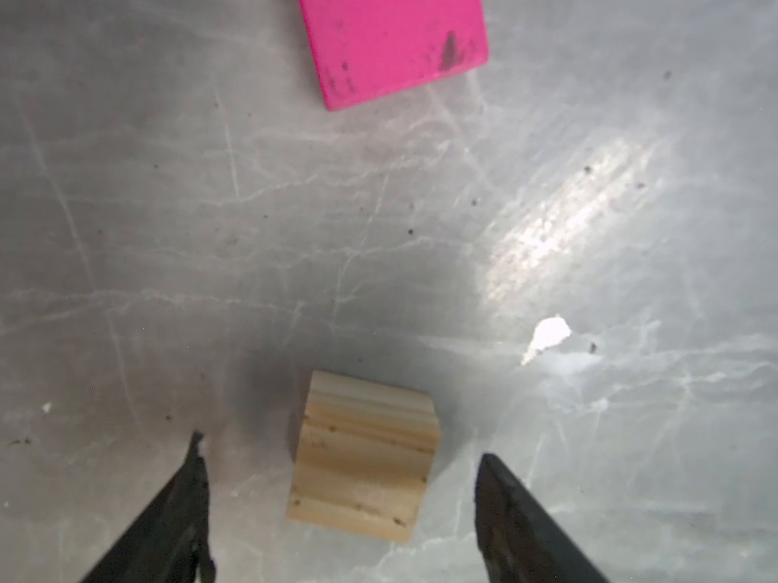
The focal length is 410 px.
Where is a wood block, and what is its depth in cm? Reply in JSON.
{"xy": [367, 444], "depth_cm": 9.1}
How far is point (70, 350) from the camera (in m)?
0.103
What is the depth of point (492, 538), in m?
0.093
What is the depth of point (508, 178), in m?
0.088
